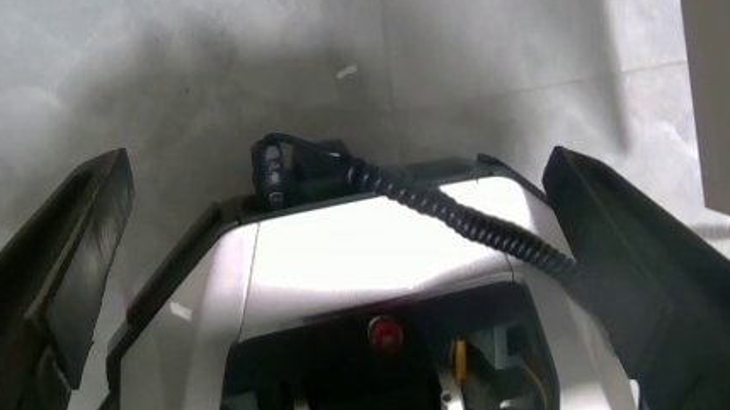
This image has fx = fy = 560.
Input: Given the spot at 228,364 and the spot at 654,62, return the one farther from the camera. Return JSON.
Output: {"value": "spot at 654,62"}
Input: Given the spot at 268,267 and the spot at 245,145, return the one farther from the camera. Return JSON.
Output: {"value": "spot at 245,145"}
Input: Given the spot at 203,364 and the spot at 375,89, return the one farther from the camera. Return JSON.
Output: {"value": "spot at 375,89"}
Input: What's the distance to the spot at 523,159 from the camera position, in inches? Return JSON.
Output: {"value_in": 29.2}
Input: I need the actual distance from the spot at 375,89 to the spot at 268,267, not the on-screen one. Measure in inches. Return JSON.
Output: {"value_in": 12.0}
